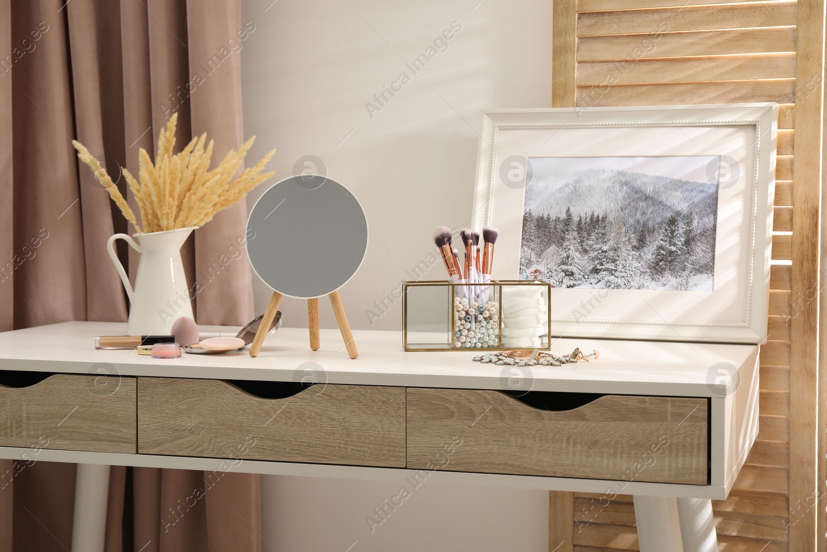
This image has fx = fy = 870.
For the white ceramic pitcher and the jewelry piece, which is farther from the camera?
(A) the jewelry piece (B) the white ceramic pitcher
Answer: (B) the white ceramic pitcher
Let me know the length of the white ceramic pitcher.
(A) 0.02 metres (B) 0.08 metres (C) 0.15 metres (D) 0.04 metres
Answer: (C) 0.15 metres
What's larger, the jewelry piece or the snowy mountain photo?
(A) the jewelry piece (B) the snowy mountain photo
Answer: (B) the snowy mountain photo
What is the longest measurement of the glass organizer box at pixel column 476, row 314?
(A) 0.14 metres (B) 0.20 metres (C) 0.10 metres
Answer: (B) 0.20 metres
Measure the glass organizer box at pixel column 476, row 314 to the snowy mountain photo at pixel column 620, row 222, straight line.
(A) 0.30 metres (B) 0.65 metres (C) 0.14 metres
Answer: (A) 0.30 metres
